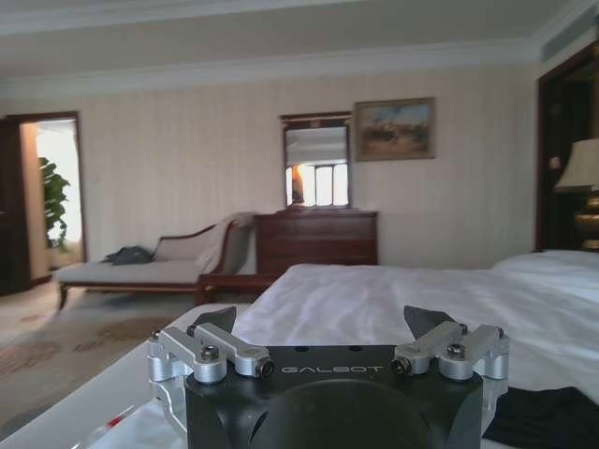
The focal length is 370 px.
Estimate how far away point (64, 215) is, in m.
4.76
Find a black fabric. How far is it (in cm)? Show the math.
Location: (129, 254)
Edges: (105, 256), (151, 254)
Size in pixels = √((151 − 105)² + (256 − 254)²) = 46 px
Physical size ≈ 47.9 cm
Depth = focal length × physical size ÷ size in pixels = 370 × 47.9 ÷ 46 = 385.3 cm
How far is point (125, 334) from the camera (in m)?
2.78
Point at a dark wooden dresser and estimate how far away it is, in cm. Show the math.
Location: (292, 238)
Edges: (257, 242), (376, 239)
Size in pixels = √((376 − 257)² + (242 − 239)²) = 119 px
Physical size ≈ 111.5 cm
Depth = focal length × physical size ÷ size in pixels = 370 × 111.5 ÷ 119 = 346.7 cm
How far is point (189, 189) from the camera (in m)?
4.03
